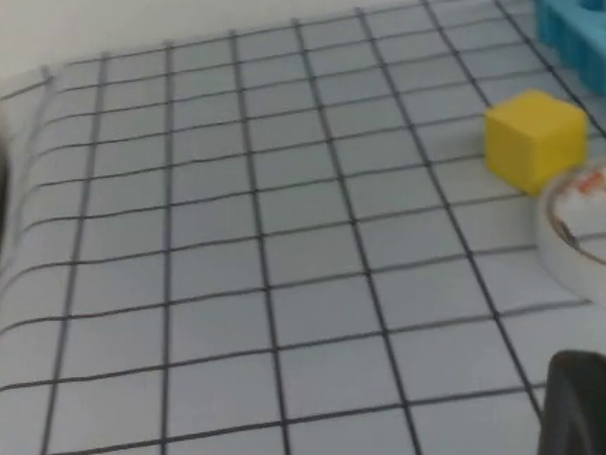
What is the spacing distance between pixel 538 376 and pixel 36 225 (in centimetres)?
28.7

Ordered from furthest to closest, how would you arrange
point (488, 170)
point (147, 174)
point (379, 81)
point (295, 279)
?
point (379, 81)
point (147, 174)
point (488, 170)
point (295, 279)

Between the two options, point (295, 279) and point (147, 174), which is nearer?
point (295, 279)

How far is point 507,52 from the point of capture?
1.915 feet

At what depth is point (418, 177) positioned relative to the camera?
0.480 m

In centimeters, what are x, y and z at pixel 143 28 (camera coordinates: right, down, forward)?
(-12.4, -15.5, 66.2)

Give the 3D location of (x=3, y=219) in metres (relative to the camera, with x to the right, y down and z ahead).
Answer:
(-0.225, -0.006, 0.644)

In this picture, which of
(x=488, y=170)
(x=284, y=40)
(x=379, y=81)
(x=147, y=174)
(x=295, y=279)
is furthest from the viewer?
(x=284, y=40)

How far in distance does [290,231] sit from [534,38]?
0.255 meters

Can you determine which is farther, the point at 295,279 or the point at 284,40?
the point at 284,40

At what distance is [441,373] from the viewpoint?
36.4 centimetres

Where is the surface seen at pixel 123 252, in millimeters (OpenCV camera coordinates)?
(-96, 13, 458)

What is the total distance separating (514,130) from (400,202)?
70 mm

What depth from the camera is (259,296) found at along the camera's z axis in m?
0.417

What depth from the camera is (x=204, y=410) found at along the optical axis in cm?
36.3

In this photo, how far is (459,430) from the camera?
340 millimetres

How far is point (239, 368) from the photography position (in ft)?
1.246

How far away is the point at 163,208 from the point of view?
0.486 meters

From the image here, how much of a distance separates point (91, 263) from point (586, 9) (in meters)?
0.316

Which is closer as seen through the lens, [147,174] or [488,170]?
[488,170]

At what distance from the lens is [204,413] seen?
36.1 centimetres

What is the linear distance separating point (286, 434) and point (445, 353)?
78 millimetres

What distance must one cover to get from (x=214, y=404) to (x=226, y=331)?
0.145 feet
